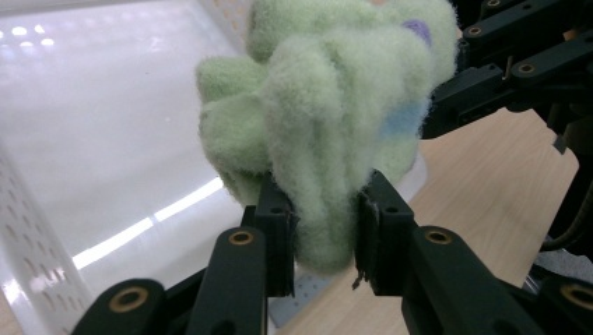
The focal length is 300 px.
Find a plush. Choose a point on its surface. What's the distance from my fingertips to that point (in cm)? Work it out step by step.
Where the fingertips would meet: pixel (322, 187), depth ~ 11.4 cm
Plush: pixel (315, 108), depth ~ 7.1 cm
Forward = object depth - fingertip depth = 7.1 - 11.4 = -4.3 cm
Right of the fingertips ~ -0.5 cm
Down from the fingertips ~ -2.1 cm
Total distance = sqrt(forward**2 + right**2 + down**2) = sqrt((-4.3)**2 + (-0.5)**2 + (-2.1)**2) = 4.8 cm
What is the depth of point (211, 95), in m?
0.10
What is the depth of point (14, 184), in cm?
17.1
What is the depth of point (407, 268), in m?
0.07
